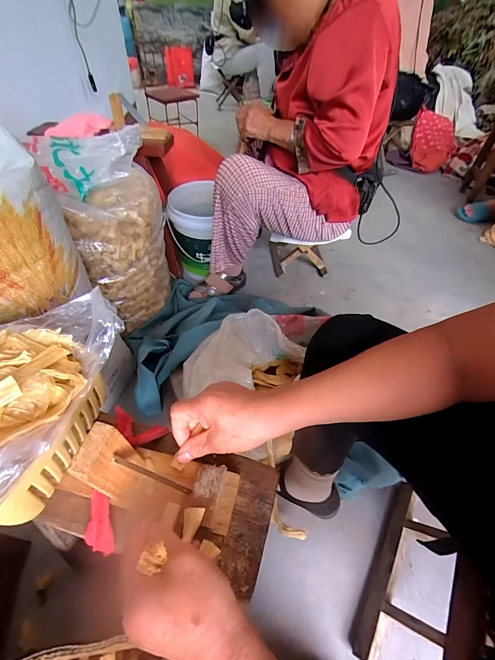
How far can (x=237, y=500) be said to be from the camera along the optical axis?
0.329 meters

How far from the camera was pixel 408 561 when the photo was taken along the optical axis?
58.1cm

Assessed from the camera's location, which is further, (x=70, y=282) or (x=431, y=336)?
(x=70, y=282)

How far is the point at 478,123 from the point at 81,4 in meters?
2.370

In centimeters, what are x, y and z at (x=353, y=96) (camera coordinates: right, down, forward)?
(23.3, -51.4, 66.7)

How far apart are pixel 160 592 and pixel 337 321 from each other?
0.348m

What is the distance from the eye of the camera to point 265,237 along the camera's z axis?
4.305 feet

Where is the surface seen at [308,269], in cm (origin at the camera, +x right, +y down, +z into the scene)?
(24.4, -24.1, 119.9)

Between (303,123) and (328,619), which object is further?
(303,123)

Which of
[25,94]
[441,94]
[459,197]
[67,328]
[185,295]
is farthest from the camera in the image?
[441,94]

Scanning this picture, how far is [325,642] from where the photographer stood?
1.678 ft

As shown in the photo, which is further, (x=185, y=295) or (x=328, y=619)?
(x=185, y=295)

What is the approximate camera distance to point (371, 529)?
0.618 metres

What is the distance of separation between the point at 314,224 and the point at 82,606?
3.334 ft

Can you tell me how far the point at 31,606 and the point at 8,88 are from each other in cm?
172.0

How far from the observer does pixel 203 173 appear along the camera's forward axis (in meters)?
1.433

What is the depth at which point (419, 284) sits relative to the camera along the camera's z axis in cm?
114.5

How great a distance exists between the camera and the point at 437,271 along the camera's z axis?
1187 mm

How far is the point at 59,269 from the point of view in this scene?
1.607ft

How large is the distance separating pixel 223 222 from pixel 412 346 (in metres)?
0.602

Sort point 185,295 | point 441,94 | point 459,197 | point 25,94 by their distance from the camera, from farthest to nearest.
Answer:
point 441,94 → point 459,197 → point 25,94 → point 185,295

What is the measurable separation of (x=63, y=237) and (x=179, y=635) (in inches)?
20.74

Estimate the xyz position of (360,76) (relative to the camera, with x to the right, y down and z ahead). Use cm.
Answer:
(24.1, -54.1, 64.6)
